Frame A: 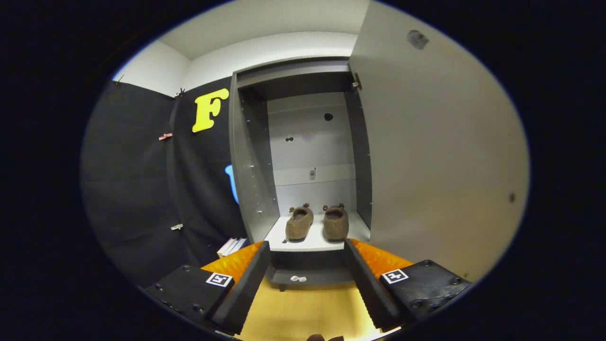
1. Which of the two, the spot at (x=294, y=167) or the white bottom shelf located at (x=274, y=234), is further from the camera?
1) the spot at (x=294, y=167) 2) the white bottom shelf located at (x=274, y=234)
1
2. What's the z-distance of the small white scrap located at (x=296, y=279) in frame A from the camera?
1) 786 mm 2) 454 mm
2
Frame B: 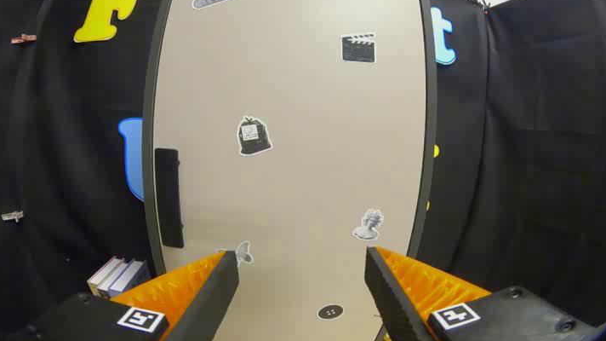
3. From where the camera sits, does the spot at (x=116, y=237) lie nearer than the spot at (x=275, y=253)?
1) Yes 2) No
2
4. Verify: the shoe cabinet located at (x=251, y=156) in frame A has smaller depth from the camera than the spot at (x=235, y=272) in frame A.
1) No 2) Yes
1
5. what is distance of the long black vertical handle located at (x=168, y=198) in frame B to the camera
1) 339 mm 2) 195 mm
1
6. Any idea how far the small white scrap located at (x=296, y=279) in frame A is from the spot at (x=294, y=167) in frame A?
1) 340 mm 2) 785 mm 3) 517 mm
3
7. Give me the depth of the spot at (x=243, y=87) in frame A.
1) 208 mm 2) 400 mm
2
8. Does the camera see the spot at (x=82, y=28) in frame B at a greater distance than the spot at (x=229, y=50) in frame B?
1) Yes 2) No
1
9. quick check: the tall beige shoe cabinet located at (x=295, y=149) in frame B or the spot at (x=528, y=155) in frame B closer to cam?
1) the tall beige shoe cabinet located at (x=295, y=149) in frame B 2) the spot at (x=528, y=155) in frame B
1
